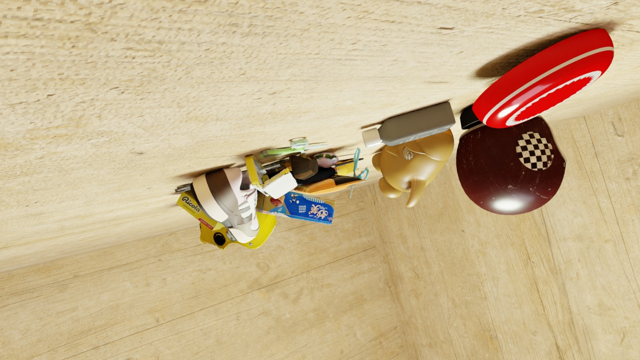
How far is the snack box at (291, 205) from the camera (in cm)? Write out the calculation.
Endpoints: (257, 198), (333, 212)
Real size: about 20.8 cm
Size in the image = sqrt((333 - 257)^2 + (212 - 198)^2) = 77 px
Focal length: about 460 px
Depth = focal length * real size / size in the image = 460 * 20.8 / 77 = 124.3 cm
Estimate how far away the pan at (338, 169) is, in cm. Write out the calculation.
Endpoints: (267, 173), (353, 171)
Real size: about 22.7 cm
Size in the image = sqrt((353 - 267)^2 + (173 - 171)^2) = 86 px
Depth = focal length * real size / size in the image = 460 * 22.7 / 86 = 121.4 cm
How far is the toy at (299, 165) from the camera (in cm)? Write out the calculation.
Endpoints: (285, 166), (318, 166)
Real size: about 7.4 cm
Size in the image = 318 - 285 = 33 px
Depth = focal length * real size / size in the image = 460 * 7.4 / 33 = 103.2 cm
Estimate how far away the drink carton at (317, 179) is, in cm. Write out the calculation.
Endpoints: (294, 189), (335, 170)
Real size: about 12.9 cm
Size in the image = sqrt((335 - 294)^2 + (189 - 170)^2) = 45 px
Depth = focal length * real size / size in the image = 460 * 12.9 / 45 = 131.9 cm
